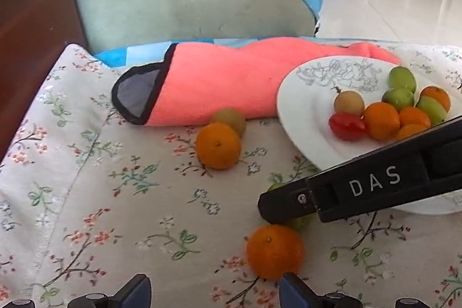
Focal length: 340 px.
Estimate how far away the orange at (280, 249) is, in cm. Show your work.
Real span: about 3.3 cm
Opposite edges: (248, 263), (302, 241)
Span in pixels = sqrt((302 - 248)^2 + (263 - 241)^2) = 58 px
Depth = focal length * real span / span in pixels = 340 * 3.3 / 58 = 19.3 cm
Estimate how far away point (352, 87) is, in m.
0.299
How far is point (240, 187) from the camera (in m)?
0.240
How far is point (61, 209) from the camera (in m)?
0.241
